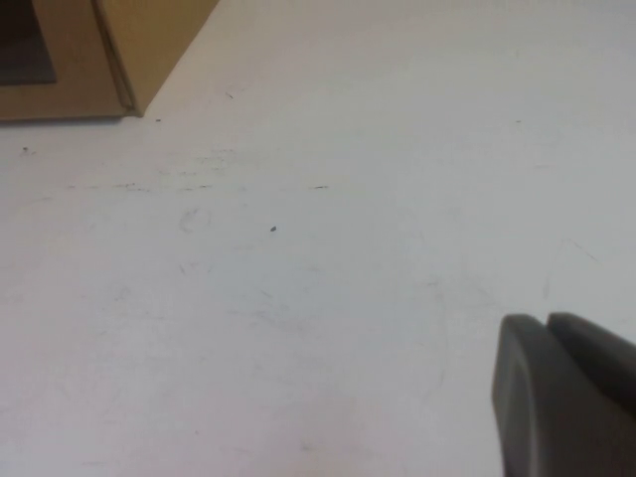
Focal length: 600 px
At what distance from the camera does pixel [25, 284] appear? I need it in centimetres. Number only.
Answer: 35
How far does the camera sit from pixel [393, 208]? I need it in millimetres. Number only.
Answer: 357
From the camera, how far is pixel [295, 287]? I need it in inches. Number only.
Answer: 12
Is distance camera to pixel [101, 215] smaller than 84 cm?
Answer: Yes.
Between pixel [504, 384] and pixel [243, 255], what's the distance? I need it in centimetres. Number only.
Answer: 24
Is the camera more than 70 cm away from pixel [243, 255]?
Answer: No.
